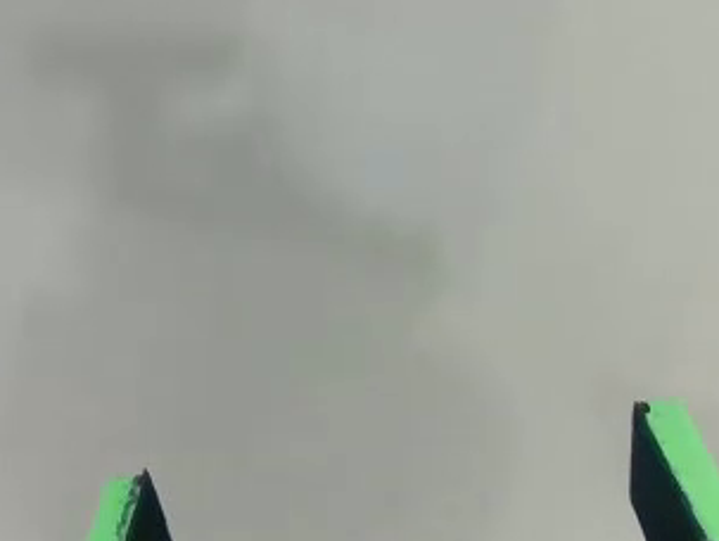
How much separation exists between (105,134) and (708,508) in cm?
26.9

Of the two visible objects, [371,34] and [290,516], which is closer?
[371,34]

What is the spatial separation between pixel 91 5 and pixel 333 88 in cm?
9.8

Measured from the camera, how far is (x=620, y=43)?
1.109ft

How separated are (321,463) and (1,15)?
0.737 feet

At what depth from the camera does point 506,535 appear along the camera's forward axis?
0.38 m

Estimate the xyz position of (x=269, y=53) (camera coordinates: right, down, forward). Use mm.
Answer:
(-33, -82, 318)

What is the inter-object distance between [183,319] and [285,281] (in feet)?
0.14

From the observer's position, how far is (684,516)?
0.347 feet

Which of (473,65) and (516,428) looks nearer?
(473,65)

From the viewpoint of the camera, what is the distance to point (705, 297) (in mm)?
371

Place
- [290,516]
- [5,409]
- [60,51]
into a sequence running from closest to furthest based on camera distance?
[60,51] → [5,409] → [290,516]

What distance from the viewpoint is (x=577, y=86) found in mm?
339

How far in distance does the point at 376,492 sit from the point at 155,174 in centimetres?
16.5

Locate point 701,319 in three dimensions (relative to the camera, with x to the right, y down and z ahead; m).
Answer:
(0.156, 0.023, 0.373)

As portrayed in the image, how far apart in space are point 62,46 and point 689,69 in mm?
257

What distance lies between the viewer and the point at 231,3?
1.021 ft

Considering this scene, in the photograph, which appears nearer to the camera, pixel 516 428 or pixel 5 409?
pixel 5 409

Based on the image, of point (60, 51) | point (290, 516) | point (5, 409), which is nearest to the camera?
point (60, 51)

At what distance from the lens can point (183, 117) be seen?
1.045 ft

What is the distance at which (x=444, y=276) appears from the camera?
1.146 feet

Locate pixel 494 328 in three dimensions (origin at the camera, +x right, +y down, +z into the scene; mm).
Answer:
(57, 24, 358)

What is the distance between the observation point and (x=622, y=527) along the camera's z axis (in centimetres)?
39.3
